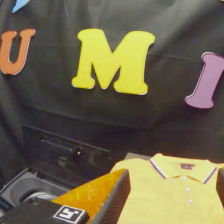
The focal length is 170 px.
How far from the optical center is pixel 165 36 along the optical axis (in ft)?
2.175

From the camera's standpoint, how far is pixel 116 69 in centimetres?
75.8

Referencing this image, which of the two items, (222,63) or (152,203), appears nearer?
(152,203)

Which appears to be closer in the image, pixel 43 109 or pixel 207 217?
pixel 207 217

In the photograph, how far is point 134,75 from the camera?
29.28 inches

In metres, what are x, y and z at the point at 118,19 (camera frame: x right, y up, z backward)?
(-0.010, 0.479, -0.700)

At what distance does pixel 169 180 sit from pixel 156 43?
620mm

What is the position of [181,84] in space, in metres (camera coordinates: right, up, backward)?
(0.298, 0.138, -0.706)

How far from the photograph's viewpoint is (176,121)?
77.5cm

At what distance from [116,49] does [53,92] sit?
0.407 m

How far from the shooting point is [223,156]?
0.727 meters

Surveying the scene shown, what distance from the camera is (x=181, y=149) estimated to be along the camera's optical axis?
0.811 m

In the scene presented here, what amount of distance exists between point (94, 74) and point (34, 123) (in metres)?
0.523

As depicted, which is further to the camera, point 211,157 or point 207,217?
point 211,157

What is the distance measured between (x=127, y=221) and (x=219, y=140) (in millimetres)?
715

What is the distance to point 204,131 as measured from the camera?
74.5 centimetres

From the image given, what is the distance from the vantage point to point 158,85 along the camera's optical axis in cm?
73.4
